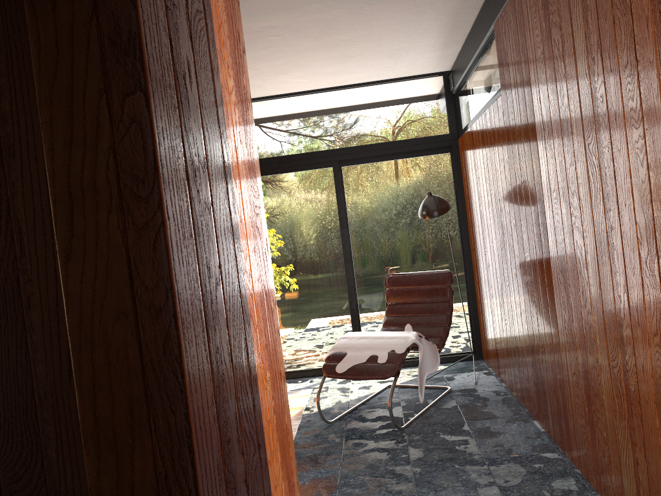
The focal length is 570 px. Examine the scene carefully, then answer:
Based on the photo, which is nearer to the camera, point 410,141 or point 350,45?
point 350,45

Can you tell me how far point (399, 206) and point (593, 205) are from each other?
3025 millimetres

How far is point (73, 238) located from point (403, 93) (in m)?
4.65

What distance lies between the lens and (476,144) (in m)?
4.29

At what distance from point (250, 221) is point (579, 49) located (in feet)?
5.11

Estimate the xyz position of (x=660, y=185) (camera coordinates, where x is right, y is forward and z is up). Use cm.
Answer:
(96, 167, 18)

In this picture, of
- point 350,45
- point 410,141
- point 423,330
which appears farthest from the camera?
point 410,141

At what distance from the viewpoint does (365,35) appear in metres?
3.87

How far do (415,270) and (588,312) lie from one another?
9.27 ft

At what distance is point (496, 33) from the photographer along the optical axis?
10.9 feet

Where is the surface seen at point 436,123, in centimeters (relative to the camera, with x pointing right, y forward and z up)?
(94, 508, 110)

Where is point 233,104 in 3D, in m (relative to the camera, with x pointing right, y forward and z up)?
(-0.21, 1.25, 0.31)

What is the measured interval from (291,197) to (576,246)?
3138mm

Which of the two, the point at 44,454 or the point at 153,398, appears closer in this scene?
the point at 153,398

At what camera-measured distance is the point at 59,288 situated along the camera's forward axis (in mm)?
1381

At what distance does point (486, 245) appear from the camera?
4.35 m

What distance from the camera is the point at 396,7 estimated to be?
11.3 ft

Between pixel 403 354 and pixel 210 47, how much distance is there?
2.84 metres

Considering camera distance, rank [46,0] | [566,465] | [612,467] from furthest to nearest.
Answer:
[566,465]
[612,467]
[46,0]

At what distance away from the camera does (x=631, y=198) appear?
6.10 ft

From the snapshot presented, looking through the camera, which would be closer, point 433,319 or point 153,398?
point 153,398

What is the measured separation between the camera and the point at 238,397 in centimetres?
101

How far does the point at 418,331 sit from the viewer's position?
4402 mm
